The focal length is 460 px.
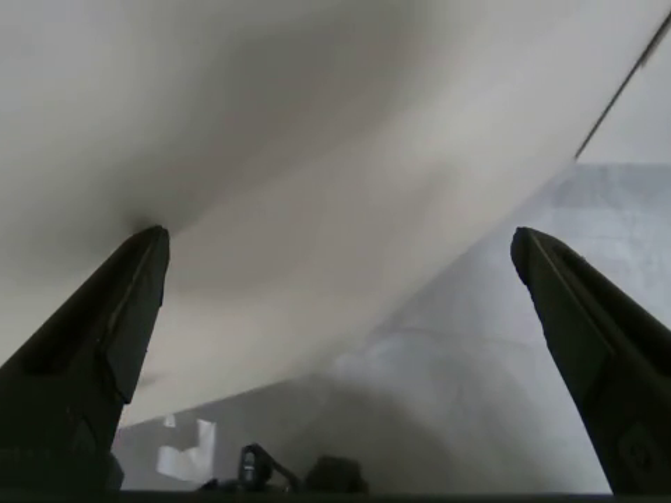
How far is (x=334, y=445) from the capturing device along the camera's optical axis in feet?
2.251

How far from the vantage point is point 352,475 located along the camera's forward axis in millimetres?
651

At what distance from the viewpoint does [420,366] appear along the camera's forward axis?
67.7cm

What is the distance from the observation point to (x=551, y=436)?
2.014 ft

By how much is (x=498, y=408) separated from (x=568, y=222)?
27.8cm

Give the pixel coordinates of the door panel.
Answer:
(283, 126)

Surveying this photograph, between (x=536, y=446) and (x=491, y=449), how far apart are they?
5.6 cm

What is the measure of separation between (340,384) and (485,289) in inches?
10.20

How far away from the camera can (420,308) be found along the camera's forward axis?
69.8 cm

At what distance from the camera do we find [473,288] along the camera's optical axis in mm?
681

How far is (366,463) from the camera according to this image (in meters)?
0.669

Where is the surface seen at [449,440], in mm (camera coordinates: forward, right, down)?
(645, 157, 264)

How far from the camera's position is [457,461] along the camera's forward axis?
63.6 centimetres

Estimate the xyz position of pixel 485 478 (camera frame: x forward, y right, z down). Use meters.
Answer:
(0.623, 0.200, 0.305)

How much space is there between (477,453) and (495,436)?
0.111 ft
